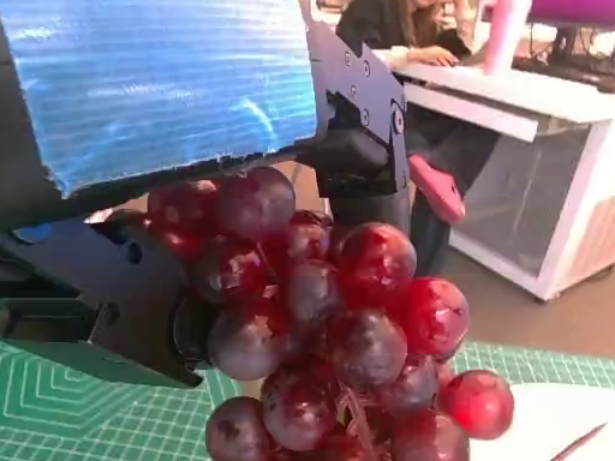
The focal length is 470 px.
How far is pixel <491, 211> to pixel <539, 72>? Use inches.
Approximately 21.6 in

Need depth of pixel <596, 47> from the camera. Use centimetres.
Approximately 175.7 cm

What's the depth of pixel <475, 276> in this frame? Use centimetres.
Approximately 196.3 cm

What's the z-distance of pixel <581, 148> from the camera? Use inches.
Approximately 60.7 in

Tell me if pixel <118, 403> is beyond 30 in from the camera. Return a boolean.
False

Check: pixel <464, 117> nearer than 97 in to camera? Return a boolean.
True

